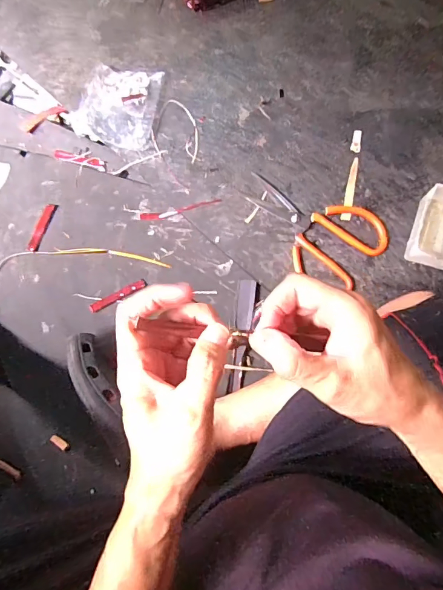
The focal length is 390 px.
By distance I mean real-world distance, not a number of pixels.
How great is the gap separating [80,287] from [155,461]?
0.42m

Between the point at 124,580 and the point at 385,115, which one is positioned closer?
the point at 124,580

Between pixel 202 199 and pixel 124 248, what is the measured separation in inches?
5.60

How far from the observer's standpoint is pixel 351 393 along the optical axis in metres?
0.25

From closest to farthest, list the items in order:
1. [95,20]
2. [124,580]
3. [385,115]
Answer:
1. [124,580]
2. [385,115]
3. [95,20]

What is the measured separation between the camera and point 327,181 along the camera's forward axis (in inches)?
22.95

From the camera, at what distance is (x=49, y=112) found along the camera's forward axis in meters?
0.67

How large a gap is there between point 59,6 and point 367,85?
20.57 inches

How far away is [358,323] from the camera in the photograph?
0.25 metres

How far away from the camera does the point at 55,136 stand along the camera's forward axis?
25.34 inches

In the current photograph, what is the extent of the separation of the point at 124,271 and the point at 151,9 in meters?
0.43

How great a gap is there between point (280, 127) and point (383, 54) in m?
0.19

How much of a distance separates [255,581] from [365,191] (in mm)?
503

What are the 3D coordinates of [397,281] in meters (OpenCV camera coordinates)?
(0.253, -0.019, 0.558)

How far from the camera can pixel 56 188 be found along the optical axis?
2.014 ft

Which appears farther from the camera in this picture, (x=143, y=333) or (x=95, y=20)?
(x=95, y=20)

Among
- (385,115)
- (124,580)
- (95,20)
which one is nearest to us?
(124,580)

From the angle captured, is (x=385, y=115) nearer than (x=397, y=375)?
No

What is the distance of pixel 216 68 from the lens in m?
0.61

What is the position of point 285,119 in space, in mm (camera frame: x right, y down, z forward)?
(100, -271, 602)

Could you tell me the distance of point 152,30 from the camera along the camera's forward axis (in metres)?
0.64

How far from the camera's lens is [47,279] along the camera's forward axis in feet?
1.99

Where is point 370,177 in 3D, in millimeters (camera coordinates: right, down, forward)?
(221, -174, 577)
